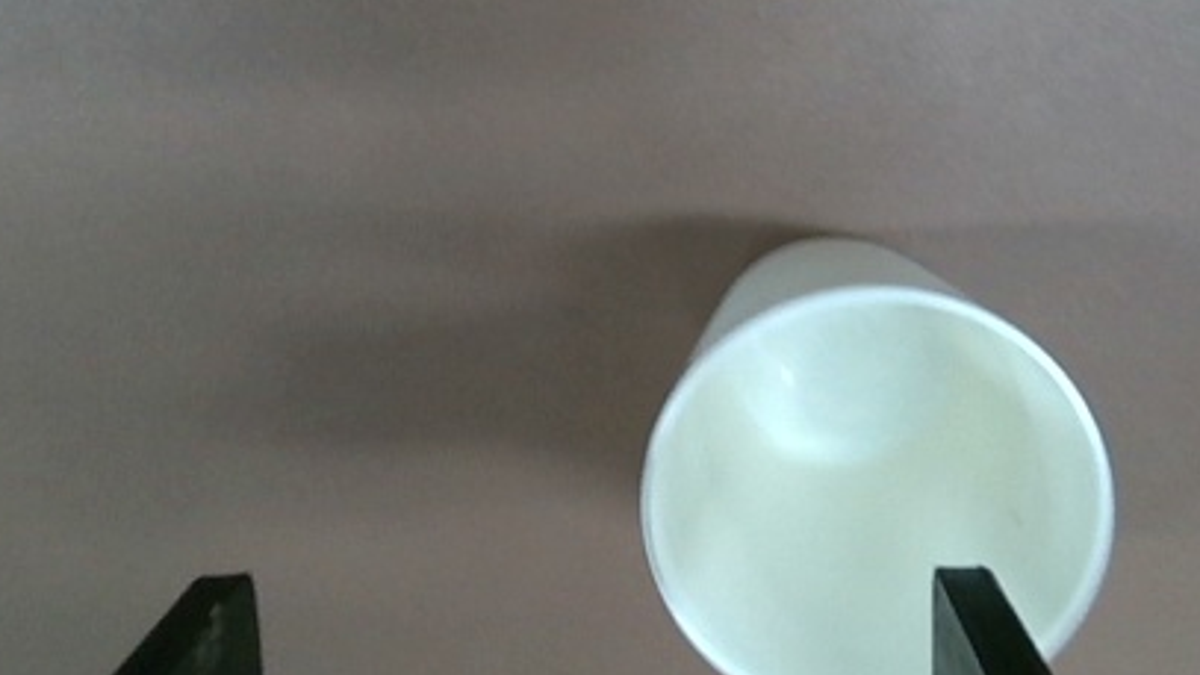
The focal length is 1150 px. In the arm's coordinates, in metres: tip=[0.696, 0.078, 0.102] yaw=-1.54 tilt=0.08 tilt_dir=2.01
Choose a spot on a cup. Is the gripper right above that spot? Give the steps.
Cup: at (862, 434)
Going straight down, the gripper lands at: (654, 360)
Error right in the image ≈ 0.049 m
Error up in the image ≈ -0.017 m
Image right, in the arm's axes = (cos(yaw), sin(yaw)) = (cos(-1.54), sin(-1.54)) = (0.031, -1.000)
Image up, in the arm's axes = (-sin(yaw), cos(yaw)) = (1.000, 0.031)
Move = error right · image right + error up · image up = 0.049 · (0.031, -1.000) + (-0.017) · (1.000, 0.031) = (-0.015, -0.050) m
Goal = tip + move = (0.696, 0.078) + (-0.015, -0.050) = (0.681, 0.028) m
Distance to move = √((-0.015)² + (-0.050)²) = 0.052 m
Lined up (within 0.02 m)? 0.052 ≥ 0.02, so no
